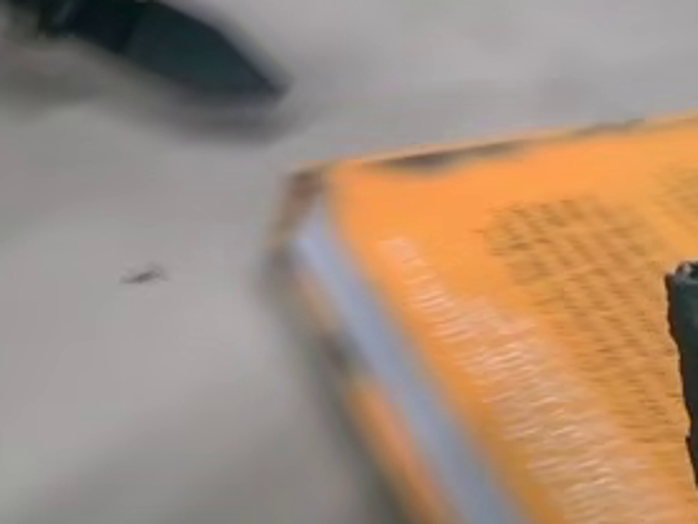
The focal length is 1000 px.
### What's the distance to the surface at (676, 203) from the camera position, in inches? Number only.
11.3

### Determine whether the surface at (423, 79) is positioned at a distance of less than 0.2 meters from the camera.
No

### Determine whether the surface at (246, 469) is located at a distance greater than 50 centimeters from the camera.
No

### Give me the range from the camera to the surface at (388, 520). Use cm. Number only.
25.9

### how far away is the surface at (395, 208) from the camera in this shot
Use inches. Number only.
9.9

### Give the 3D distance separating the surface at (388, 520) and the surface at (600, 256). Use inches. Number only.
3.4

